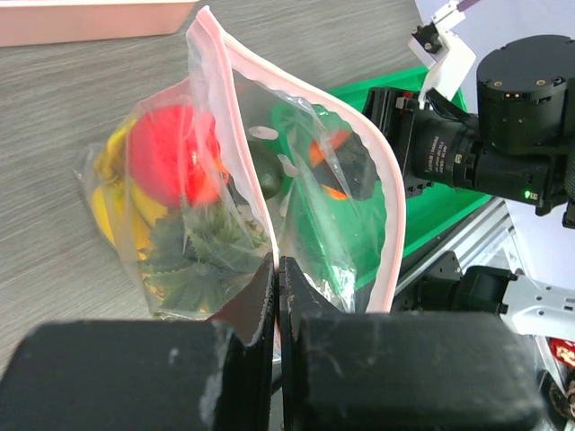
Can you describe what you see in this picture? A clear bag with a pink-edged opening holds a red round item, something yellow and some leafy greens on a grey wood-look surface, with black gripper fingers in front and another robot arm over a green tray on the right.
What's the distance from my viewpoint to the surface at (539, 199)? 25.6 cm.
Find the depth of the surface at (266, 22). 47.6 cm, roughly.
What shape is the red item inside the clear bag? Round, like a ball
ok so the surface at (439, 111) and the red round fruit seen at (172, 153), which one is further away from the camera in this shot The surface at (439, 111), it's more distant.
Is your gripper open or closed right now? My gripper is closed, with its fingertips together.
